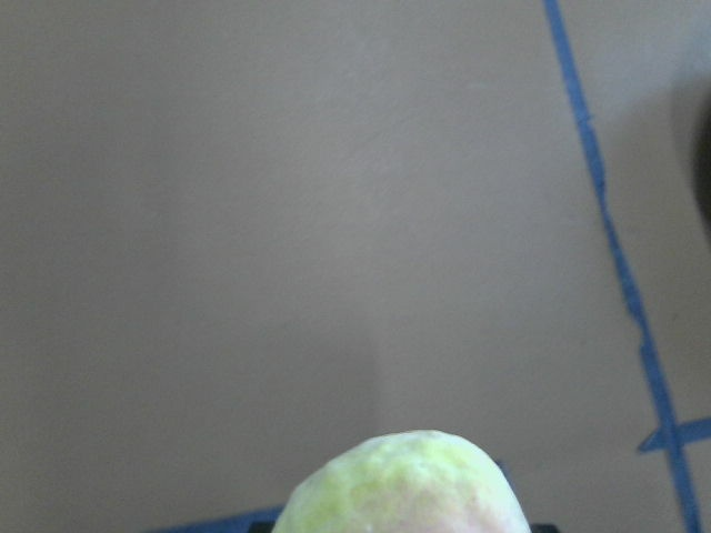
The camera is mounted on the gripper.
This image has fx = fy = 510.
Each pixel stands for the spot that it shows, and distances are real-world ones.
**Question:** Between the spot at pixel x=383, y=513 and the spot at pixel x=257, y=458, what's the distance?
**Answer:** Straight line: 4.7 inches.

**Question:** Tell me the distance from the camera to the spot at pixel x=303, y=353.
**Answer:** Somewhere near 10.0 inches.

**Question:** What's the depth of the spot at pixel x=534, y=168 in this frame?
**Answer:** Depth: 11.5 inches.

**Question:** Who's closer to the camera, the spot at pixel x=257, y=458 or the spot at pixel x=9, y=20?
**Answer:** the spot at pixel x=257, y=458

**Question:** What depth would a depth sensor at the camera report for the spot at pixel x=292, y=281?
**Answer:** It's about 10.3 inches away.

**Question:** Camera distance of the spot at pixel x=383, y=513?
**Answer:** Estimated at 5.2 inches.

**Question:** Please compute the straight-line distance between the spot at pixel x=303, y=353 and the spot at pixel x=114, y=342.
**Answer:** Just about 3.6 inches.

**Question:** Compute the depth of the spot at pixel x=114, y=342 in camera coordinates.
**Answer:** The camera is 9.7 inches from the spot at pixel x=114, y=342.

